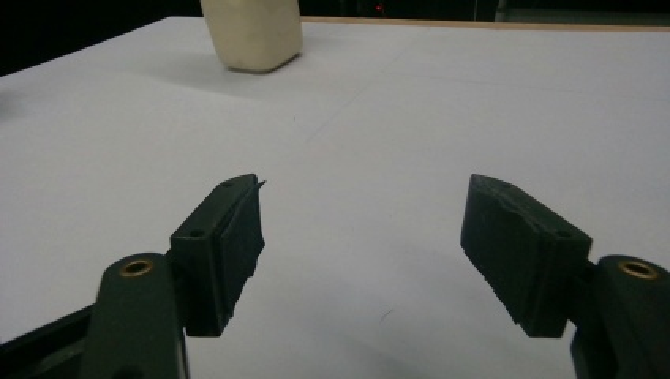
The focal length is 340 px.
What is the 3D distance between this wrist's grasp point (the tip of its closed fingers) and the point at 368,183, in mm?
99

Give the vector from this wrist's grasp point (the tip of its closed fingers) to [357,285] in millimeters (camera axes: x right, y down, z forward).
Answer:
(2, 37, 45)

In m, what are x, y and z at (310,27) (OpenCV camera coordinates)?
(-0.034, -0.228, 0.483)

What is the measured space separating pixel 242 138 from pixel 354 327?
17.9cm

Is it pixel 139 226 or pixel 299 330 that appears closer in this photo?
pixel 299 330

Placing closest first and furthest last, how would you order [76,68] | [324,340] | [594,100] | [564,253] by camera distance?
[564,253]
[324,340]
[594,100]
[76,68]

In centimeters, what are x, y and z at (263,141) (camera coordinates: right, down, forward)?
(-5.4, -3.6, 26.2)

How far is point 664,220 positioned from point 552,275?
148 millimetres

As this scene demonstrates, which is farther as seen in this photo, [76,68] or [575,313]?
[76,68]

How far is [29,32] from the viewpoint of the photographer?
656mm

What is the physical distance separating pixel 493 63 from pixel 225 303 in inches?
13.14

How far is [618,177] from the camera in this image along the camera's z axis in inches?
7.47

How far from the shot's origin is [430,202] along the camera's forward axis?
19.2cm

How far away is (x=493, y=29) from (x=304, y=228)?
367 millimetres

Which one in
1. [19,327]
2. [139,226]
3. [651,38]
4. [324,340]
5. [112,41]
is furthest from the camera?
[112,41]

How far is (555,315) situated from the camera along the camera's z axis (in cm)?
7.4

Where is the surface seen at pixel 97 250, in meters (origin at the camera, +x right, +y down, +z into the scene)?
(-0.134, 0.035, 0.192)

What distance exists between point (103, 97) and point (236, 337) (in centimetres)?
34.8

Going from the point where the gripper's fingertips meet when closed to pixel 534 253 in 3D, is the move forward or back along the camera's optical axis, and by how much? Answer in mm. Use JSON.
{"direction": "back", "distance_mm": 41}

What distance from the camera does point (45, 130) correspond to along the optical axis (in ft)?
1.054

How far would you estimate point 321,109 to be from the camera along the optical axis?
0.955 feet

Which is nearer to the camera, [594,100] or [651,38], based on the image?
[594,100]

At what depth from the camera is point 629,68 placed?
28.3 centimetres

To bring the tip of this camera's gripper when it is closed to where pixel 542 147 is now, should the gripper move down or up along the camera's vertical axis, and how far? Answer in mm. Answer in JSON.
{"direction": "up", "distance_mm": 33}

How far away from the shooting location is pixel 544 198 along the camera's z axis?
186 mm

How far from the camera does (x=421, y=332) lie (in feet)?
0.452

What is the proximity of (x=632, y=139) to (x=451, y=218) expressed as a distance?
0.137 m
